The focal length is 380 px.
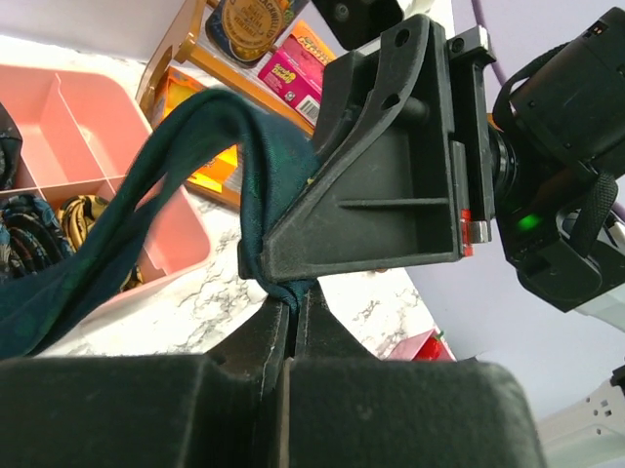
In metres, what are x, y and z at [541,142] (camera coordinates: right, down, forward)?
(0.121, -0.051, 0.202)

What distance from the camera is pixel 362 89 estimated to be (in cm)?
17.8

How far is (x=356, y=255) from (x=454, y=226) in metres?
0.043

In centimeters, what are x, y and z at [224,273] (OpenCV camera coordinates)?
(-11.8, 4.5, 49.5)

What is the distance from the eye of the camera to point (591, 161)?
0.660ft

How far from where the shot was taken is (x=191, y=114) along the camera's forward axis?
127 millimetres

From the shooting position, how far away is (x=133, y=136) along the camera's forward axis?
16.29 inches

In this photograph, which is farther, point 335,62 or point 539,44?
point 539,44

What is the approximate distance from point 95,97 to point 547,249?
0.443 metres

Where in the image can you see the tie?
[210, 111]

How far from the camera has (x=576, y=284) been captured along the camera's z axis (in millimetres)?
225

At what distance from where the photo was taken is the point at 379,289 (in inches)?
28.81

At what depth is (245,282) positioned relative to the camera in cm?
51.3

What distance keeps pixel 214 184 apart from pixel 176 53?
173mm

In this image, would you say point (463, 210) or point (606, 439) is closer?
point (463, 210)

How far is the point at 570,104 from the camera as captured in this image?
18.5 cm

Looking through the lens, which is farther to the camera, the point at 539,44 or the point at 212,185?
the point at 539,44

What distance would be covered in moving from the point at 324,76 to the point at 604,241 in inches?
7.30
